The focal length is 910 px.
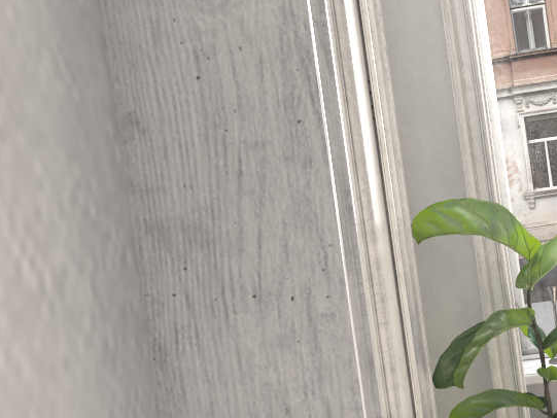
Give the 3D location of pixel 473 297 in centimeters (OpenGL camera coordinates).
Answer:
(68, -31, -315)

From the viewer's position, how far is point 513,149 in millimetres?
3621

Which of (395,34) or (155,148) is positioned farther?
(395,34)

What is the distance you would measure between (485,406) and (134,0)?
8.87 ft

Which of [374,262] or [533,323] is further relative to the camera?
[533,323]

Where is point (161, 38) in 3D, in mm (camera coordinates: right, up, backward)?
(-29, 43, -230)

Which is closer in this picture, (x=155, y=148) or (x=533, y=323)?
(x=155, y=148)

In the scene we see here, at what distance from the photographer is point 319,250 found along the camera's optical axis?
22cm

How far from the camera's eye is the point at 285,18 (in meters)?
0.23

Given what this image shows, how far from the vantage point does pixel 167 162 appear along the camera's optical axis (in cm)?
23

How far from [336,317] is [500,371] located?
3.05 metres

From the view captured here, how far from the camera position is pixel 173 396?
0.76ft

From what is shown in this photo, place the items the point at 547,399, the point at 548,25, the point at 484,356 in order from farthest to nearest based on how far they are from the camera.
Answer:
the point at 548,25 > the point at 484,356 > the point at 547,399

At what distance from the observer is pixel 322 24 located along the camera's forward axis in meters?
1.31

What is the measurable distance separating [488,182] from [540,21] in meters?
0.86

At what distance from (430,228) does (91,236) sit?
250cm

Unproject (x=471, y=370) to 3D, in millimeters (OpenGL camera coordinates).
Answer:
(672, -563, -3160)

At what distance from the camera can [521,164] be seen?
3.62 metres

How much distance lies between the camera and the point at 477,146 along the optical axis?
3.14 metres

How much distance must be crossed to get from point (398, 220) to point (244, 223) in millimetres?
2346

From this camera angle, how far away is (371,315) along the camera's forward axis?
2375mm

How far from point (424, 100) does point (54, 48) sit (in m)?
3.04

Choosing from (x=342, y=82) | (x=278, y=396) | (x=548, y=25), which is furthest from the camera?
(x=548, y=25)
